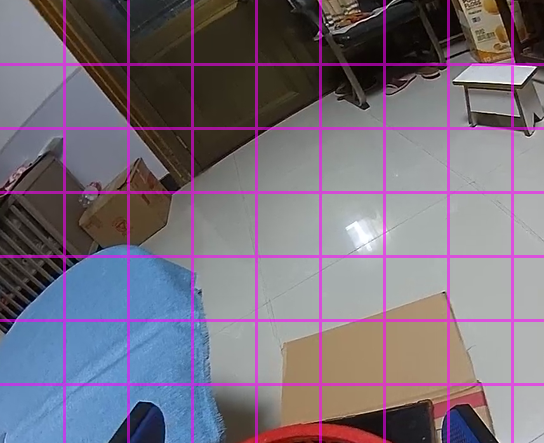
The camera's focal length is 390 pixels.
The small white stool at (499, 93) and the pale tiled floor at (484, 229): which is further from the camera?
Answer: That would be the small white stool.
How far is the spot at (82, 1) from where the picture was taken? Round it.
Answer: It's 203 centimetres away.
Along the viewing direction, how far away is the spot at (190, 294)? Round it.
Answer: 43 centimetres.
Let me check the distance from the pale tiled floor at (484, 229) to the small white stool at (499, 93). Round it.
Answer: roughly 58 centimetres
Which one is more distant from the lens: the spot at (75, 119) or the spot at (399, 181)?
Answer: The spot at (75, 119), I'd say.
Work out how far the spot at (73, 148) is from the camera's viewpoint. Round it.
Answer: Approximately 245 centimetres.
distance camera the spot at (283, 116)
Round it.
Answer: Around 267 centimetres.
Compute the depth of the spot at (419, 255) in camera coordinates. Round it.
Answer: I'd estimate 110 centimetres.
